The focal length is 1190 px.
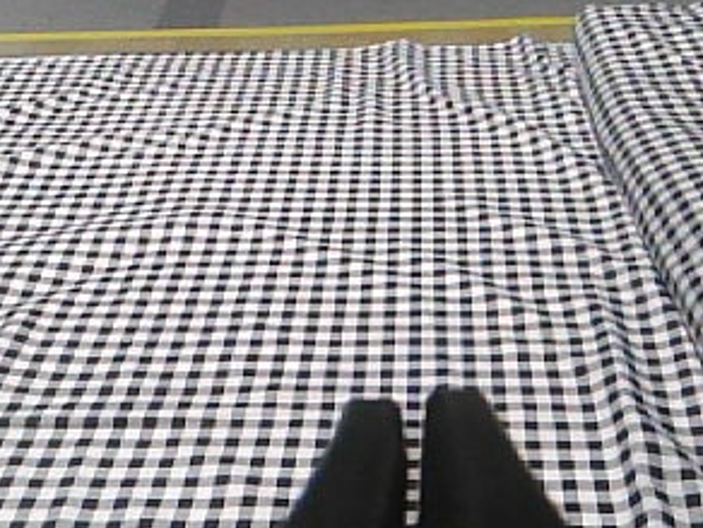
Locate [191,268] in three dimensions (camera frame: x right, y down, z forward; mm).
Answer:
(-139, 4, 1046)

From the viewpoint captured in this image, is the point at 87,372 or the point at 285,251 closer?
the point at 87,372

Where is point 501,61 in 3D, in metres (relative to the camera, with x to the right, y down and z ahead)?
(0.183, -0.245, 1.424)

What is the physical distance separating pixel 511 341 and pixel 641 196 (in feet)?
0.738

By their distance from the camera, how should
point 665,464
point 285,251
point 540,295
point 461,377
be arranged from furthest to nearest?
point 285,251, point 540,295, point 461,377, point 665,464

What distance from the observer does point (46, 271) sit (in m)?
1.057

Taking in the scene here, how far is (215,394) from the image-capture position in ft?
2.916

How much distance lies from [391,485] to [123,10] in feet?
10.853

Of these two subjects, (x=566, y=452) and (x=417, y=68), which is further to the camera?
(x=417, y=68)

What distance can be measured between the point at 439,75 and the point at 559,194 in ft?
1.065

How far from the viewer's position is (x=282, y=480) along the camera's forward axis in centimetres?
79.9

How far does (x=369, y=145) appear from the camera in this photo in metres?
1.244

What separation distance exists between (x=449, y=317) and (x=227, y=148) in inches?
15.81

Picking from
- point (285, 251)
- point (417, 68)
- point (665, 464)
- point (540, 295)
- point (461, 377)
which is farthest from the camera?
point (417, 68)

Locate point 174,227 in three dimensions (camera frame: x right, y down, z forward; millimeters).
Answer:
(-164, -34, 1115)

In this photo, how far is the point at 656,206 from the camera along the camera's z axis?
1021 millimetres

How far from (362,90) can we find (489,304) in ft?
1.567

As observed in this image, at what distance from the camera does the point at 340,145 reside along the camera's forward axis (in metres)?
1.248

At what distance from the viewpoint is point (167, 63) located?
149.5 centimetres

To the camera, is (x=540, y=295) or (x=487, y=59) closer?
(x=540, y=295)

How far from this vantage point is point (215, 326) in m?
0.968

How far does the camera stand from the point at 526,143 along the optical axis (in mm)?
1222

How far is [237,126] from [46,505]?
1.958 ft
